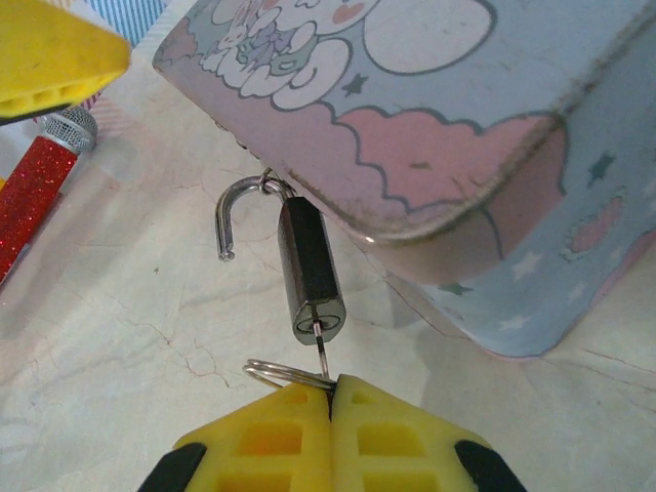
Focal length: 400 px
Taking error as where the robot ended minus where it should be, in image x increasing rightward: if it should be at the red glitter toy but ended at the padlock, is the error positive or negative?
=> positive
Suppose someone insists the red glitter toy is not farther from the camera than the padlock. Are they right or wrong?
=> wrong
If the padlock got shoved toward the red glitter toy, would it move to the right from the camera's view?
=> no
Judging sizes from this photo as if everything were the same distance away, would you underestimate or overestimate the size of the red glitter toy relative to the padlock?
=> underestimate
